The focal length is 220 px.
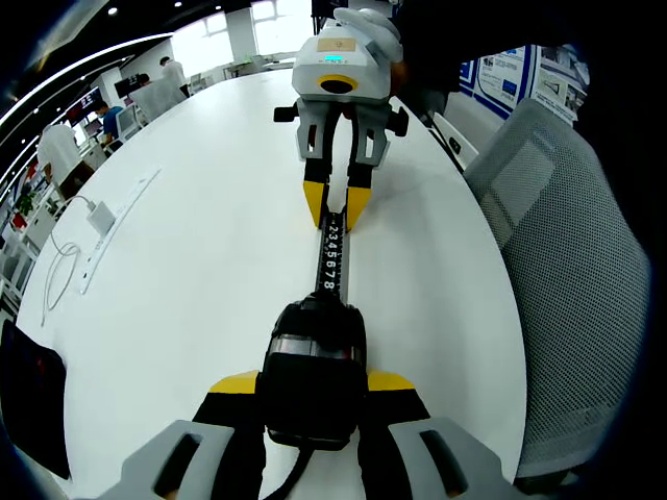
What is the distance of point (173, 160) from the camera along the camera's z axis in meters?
0.359

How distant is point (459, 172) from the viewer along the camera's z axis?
29.3cm

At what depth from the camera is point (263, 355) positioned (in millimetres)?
160

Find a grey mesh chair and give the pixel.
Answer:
(568, 281)

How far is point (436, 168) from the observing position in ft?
0.967

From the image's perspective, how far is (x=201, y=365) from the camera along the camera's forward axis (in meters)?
0.154

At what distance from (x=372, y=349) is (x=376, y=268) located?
75 millimetres

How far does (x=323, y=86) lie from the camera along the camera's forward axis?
121 millimetres

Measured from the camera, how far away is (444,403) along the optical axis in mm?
131

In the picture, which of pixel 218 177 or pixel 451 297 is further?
pixel 218 177

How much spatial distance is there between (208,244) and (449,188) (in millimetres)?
324

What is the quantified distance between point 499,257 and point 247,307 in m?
0.281

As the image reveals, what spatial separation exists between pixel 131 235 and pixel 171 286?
0.151 meters

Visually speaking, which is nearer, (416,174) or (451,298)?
(451,298)

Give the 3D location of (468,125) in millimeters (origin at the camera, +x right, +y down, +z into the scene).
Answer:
(1226, -1152, 1259)

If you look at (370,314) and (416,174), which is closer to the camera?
(370,314)

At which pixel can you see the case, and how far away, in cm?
[313,367], 8.0 cm

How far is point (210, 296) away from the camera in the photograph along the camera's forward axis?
0.189 m

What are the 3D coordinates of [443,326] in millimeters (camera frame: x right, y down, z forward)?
(107, 53, 166)
